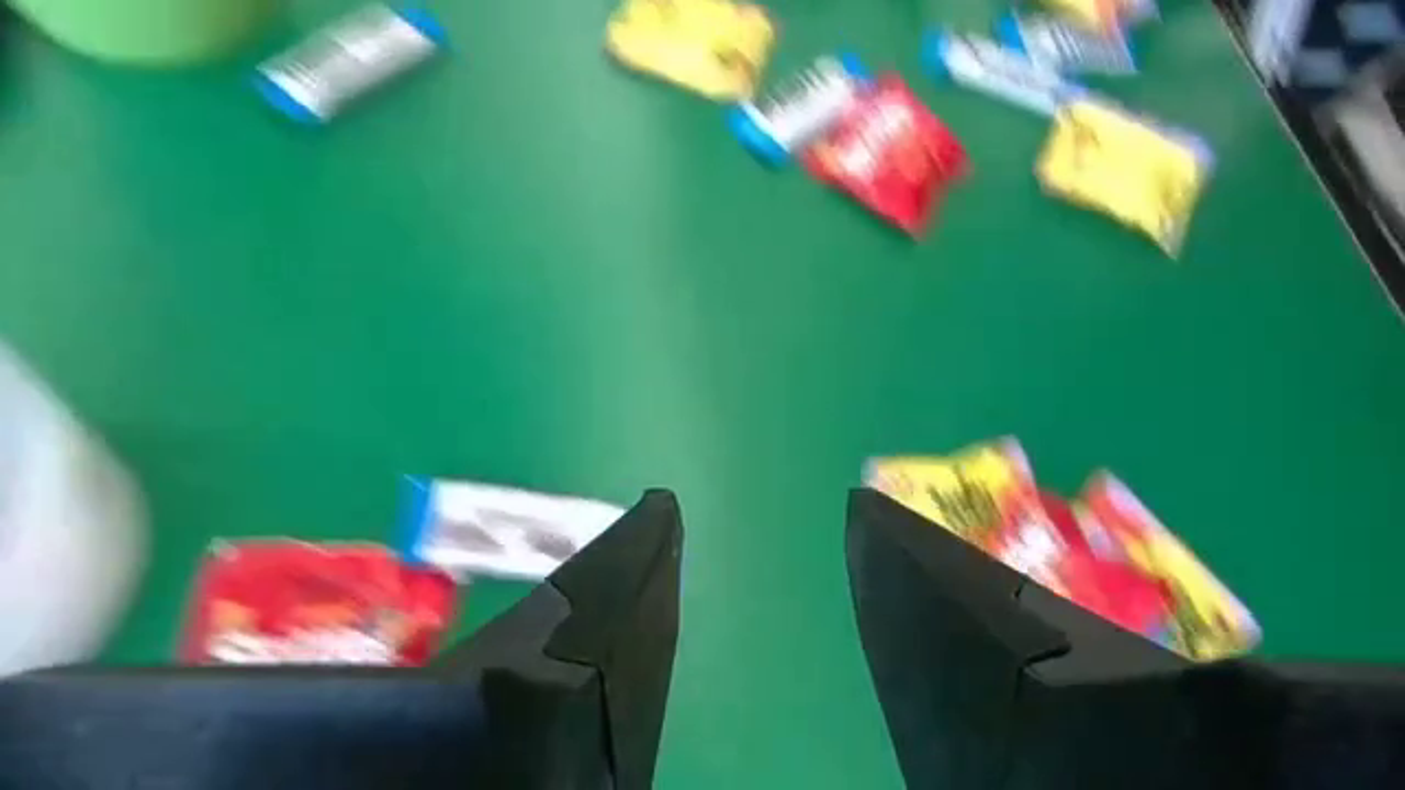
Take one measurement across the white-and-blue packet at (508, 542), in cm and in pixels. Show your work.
Physical size: about 3.3 cm
Endpoints: (504, 578), (516, 487)
Apparent size = sqrt((516 - 504)^2 + (578 - 487)^2) = 92 px
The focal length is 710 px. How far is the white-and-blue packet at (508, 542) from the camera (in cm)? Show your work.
Distance = focal length * physical size / apparent size = 710 * 3.3 / 92 = 25.5 cm
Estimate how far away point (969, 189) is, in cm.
38.1
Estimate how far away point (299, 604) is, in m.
0.24
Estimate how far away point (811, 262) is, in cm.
34.4
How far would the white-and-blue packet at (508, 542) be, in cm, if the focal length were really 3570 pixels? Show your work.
Distance = focal length * physical size / apparent size = 3570 * 3.3 / 92 = 128.1 cm
